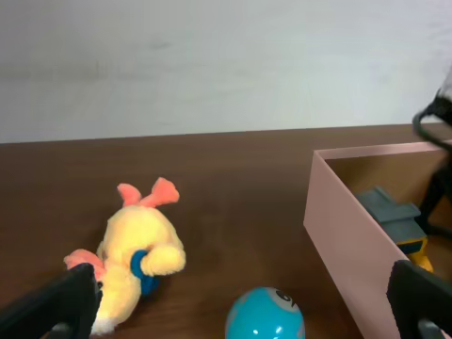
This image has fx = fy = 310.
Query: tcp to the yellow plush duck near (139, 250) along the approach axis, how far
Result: Approximately 13.8 cm
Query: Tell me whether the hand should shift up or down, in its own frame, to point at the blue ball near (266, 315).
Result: Down
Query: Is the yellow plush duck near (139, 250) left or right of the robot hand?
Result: Left
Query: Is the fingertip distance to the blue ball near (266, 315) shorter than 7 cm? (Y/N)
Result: N
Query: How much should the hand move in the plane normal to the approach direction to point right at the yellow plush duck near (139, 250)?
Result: 9.4 cm to the left, 10.9 cm down
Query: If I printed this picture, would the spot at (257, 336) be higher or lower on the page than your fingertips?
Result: Lower
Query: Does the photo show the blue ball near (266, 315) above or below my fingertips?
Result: Below
